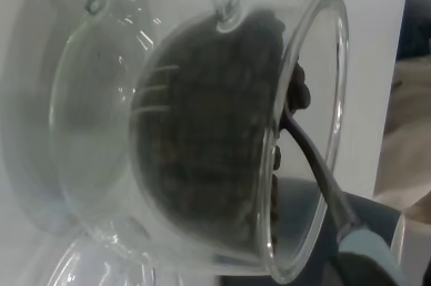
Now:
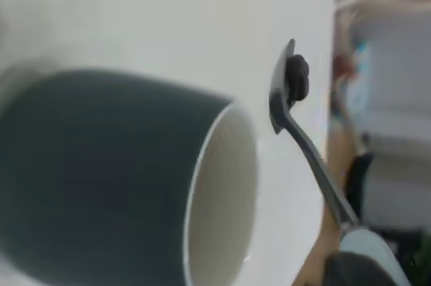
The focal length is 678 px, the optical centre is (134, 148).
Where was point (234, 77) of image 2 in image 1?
hidden
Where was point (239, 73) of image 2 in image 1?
hidden
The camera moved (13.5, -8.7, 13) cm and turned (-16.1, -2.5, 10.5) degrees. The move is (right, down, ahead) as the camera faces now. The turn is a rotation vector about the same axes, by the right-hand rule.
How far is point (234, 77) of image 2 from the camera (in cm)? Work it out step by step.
In image 1: hidden, so can't triangulate
Depth: about 51.6 cm
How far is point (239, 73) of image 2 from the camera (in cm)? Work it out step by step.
In image 1: hidden, so can't triangulate
Depth: about 52.3 cm
